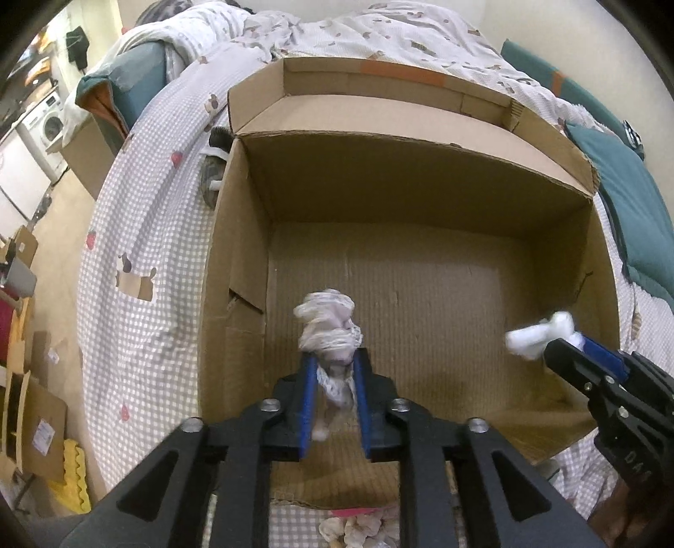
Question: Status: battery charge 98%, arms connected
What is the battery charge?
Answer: 98%

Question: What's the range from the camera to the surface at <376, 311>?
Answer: around 0.205 meters

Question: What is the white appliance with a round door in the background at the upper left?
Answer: It is a front-loading washing machine.

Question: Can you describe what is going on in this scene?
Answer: A black gripper with blue-lined jaws is holding a crumpled, pale bundle over an open cardboard box. The box sits on a bed with patterned bedding, and another black gripper on the right holds something white. Teal cushions are on the bed, and more boxes and a washing machine can be seen off to the left.

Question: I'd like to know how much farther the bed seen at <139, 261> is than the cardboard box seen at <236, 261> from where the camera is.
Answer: around 0.086 meters

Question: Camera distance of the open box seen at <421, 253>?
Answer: around 0.219 meters

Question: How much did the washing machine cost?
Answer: I can't tell its price from the photo.

